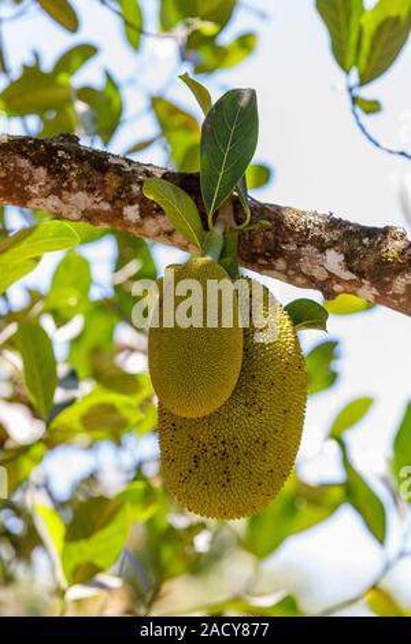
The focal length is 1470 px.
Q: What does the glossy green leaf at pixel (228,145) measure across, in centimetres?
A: Approximately 5.3 cm.
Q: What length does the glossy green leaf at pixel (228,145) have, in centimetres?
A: I make the glossy green leaf at pixel (228,145) about 13.0 cm.
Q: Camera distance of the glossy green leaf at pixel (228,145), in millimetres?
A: It's 1456 mm away.
